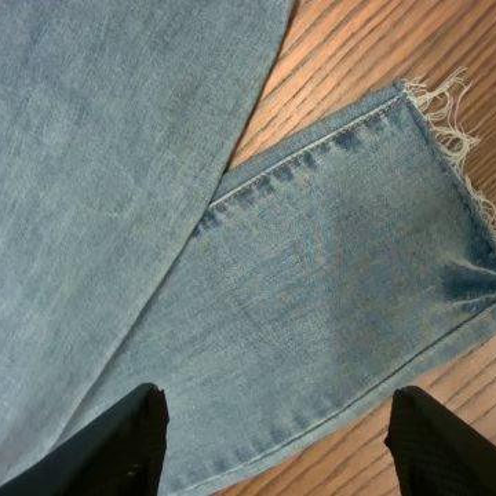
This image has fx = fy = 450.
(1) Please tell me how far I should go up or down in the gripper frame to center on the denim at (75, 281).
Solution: 5.9 cm down.
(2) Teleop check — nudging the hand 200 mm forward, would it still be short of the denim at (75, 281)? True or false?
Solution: False.
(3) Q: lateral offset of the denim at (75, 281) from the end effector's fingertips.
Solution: 12.2 cm left.
